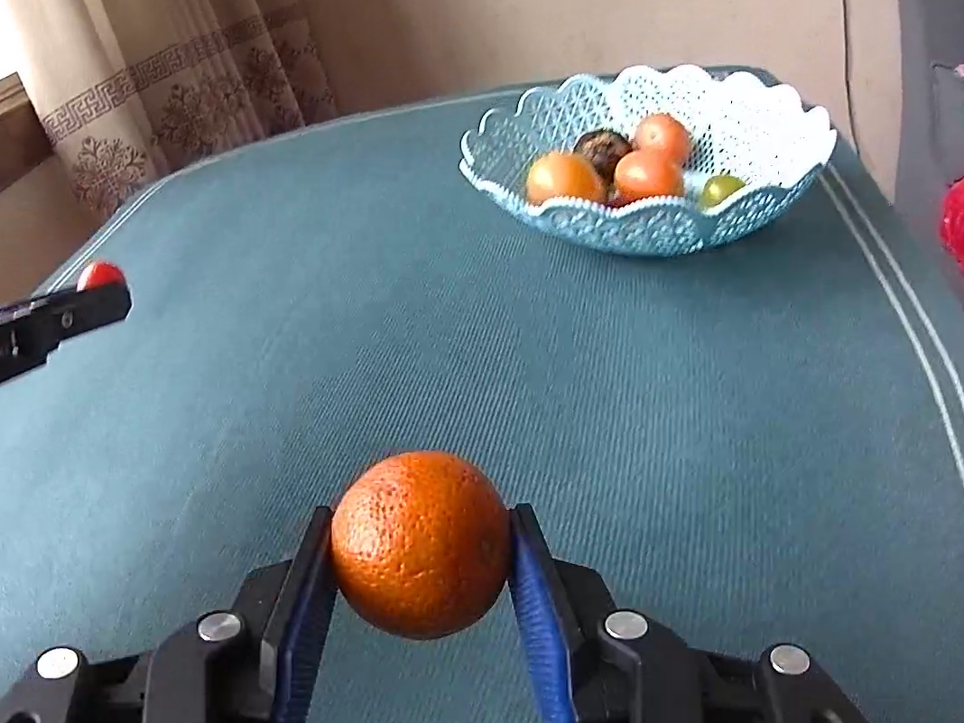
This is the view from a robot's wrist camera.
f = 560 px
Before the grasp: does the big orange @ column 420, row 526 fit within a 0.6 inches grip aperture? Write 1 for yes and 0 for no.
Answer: 0
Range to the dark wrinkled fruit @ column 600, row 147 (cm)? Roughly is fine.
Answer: roughly 32 centimeters
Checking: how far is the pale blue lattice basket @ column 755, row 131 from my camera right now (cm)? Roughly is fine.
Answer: roughly 29 centimeters
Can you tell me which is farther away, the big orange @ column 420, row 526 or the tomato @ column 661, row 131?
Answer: the tomato
